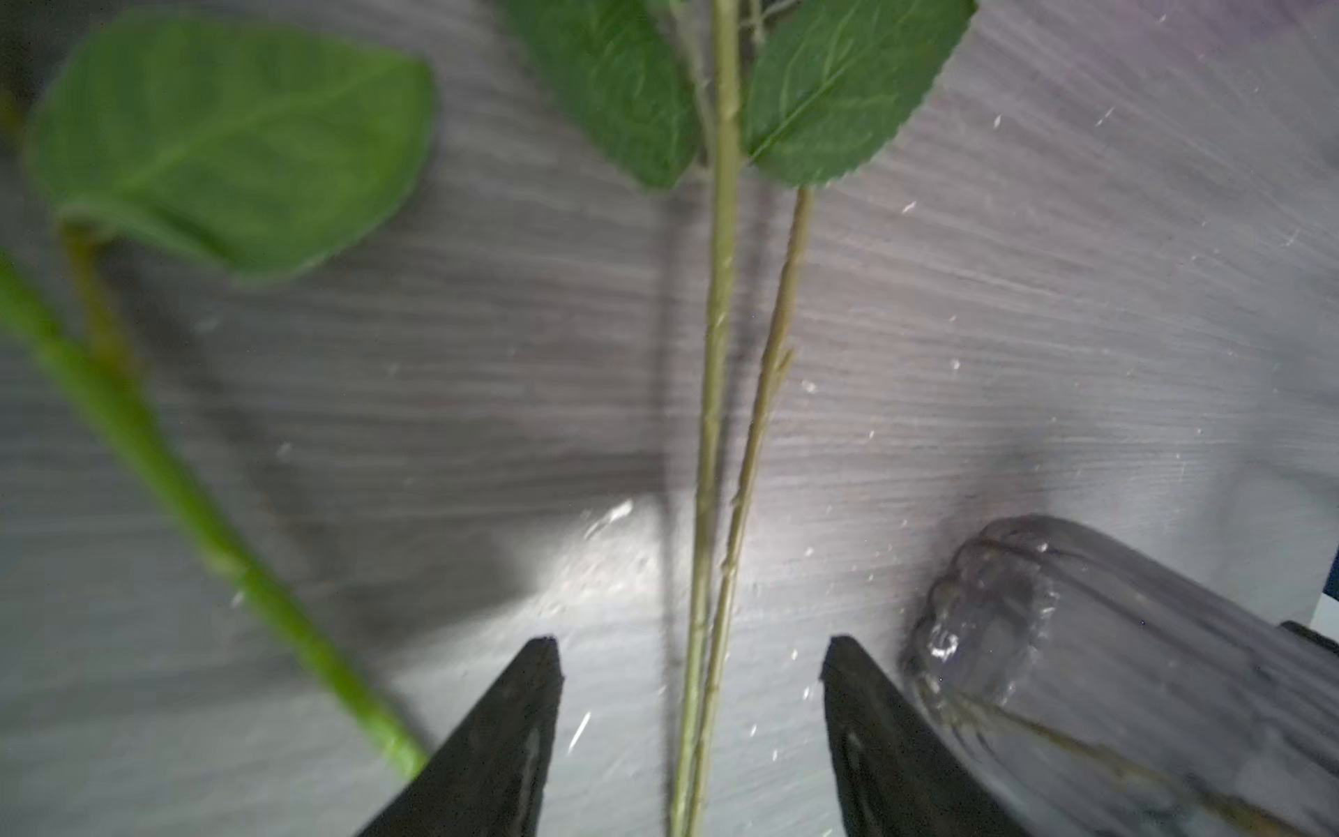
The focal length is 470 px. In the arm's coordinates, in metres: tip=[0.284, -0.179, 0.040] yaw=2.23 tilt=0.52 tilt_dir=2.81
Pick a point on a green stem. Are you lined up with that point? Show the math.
Green stem: pixel (197, 513)
Spot straight below the gripper: (629, 587)
Error right in the image ≈ -0.078 m
Error up in the image ≈ 0.035 m
Image right, in the arm's axes = (cos(yaw), sin(yaw)) = (cos(2.23), sin(2.23)) = (-0.612, 0.790)
Image up, in the arm's axes = (-sin(yaw), cos(yaw)) = (-0.790, -0.612)
Move = error right × image right + error up × image up = -0.078 × (-0.612, 0.790) + 0.035 × (-0.790, -0.612) = (0.020, -0.083) m
New position = tip + move = (0.284, -0.179) + (0.020, -0.083) = (0.304, -0.262) m
Length of the move = √(0.020² + (-0.083)²) = 0.085 m
Lined up (within 0.02 m)? 0.085 ≥ 0.02, so no
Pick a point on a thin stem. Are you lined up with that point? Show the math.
Thin stem: pixel (783, 312)
Spot straight below the gripper: (629, 587)
Error right in the image ≈ 0.042 m
Error up in the image ≈ 0.065 m
Image right, in the arm's axes = (cos(yaw), sin(yaw)) = (cos(2.23), sin(2.23)) = (-0.612, 0.790)
Image up, in the arm's axes = (-sin(yaw), cos(yaw)) = (-0.790, -0.612)
Move = error right × image right + error up × image up = 0.042 × (-0.612, 0.790) + 0.065 × (-0.790, -0.612) = (-0.077, -0.007) m
New position = tip + move = (0.284, -0.179) + (-0.077, -0.007) = (0.207, -0.186) m
Length of the move = √((-0.077)² + (-0.007)²) = 0.077 m
Lined up (within 0.02 m)? 0.077 ≥ 0.02, so no
